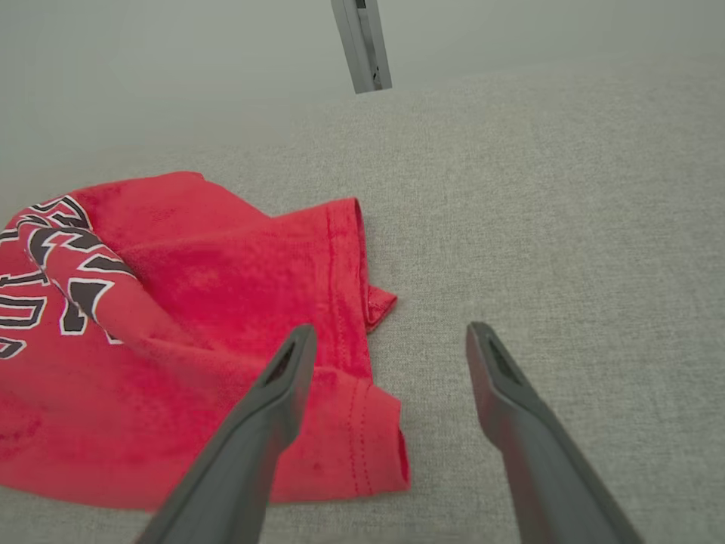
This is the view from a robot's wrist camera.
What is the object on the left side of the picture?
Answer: It is a crumpled red garment with black and white lettering.
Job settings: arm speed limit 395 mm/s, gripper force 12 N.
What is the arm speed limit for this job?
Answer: 395 mm/s
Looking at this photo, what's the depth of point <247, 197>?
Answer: Approximately 0.288 m.
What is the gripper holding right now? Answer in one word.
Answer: Nothing
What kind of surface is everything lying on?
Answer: A plain grey fabric-like surface
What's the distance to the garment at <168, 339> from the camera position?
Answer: The depth is 0.179 m.
